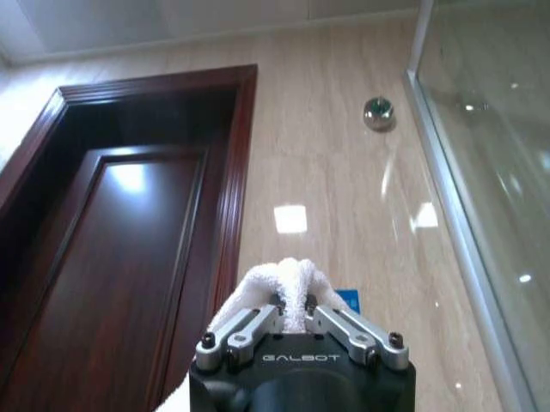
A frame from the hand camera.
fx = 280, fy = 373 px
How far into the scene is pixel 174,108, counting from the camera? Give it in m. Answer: 1.092 m
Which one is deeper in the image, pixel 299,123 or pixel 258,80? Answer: pixel 258,80
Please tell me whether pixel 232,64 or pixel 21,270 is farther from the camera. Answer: pixel 232,64
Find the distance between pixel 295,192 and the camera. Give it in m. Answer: 0.784 m
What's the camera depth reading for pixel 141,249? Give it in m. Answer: 0.879 m
